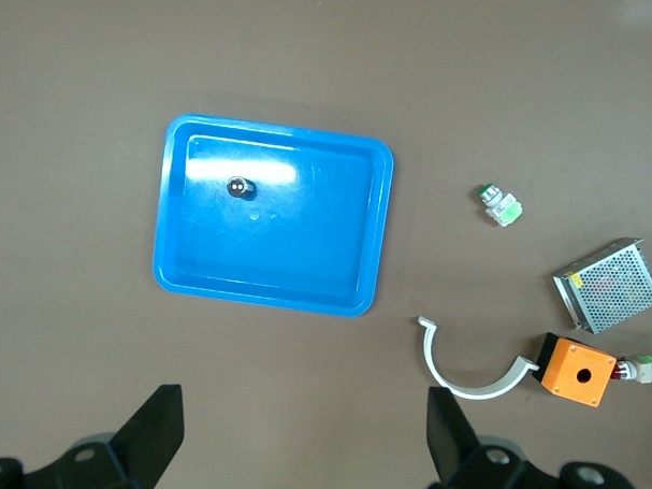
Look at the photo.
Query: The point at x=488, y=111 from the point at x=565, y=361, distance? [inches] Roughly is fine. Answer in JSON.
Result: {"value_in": 15}
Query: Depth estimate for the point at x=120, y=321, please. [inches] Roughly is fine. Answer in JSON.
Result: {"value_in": 26}
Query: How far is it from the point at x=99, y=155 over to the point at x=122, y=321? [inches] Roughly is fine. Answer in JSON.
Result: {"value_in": 10}
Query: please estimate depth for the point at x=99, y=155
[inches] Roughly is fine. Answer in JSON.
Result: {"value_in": 25}
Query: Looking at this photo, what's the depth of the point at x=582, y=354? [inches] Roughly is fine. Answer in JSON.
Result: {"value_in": 23}
